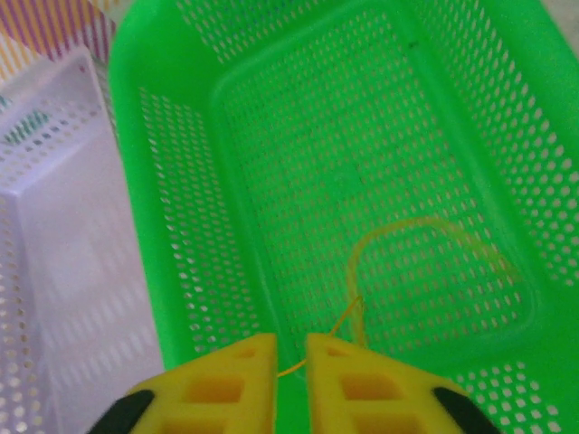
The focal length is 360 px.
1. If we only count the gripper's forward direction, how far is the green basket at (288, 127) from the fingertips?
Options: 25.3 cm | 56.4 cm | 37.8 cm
25.3 cm
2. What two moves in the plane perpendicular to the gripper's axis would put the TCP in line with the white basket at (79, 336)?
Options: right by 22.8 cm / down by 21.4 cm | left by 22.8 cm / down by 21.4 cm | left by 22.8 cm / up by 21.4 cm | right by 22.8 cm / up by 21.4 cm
left by 22.8 cm / down by 21.4 cm
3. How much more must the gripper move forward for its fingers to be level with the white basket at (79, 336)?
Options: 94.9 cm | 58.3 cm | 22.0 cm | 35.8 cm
22.0 cm
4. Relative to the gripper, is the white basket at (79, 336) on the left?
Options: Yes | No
Yes
